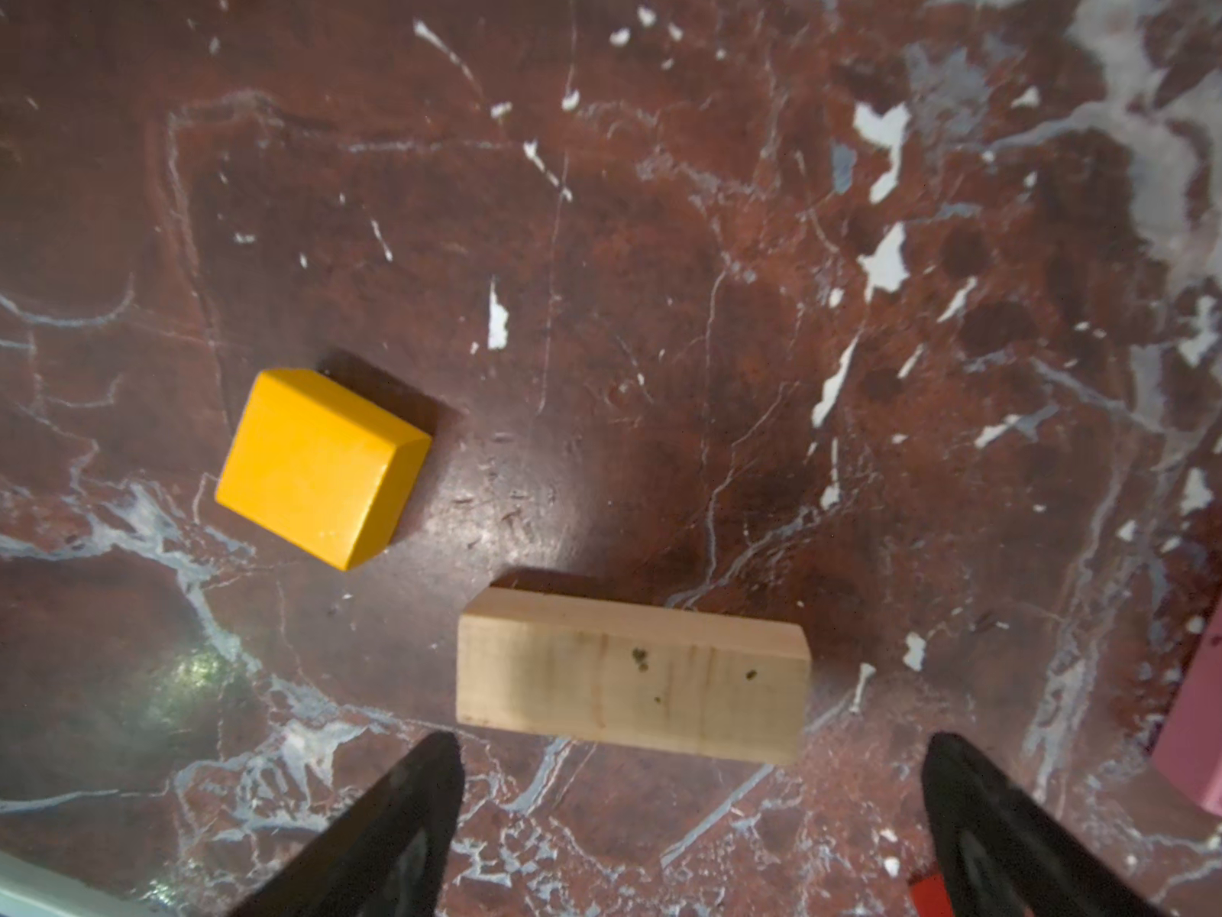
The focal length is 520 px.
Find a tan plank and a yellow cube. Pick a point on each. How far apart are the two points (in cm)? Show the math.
Tan plank: pixel (591, 670), depth ≈ 11.1 cm
Yellow cube: pixel (321, 469), depth ≈ 10.5 cm
Gap across the image ≈ 6.7 cm
Depth gap = 11.1 − 10.5 = 0.6 cm
Distance = √(gap across the image² + depth gap²) = √(6.7² + 0.6²) = 6.7 cm
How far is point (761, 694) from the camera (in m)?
0.110
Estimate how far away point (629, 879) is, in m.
0.136
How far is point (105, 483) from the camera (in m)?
0.124
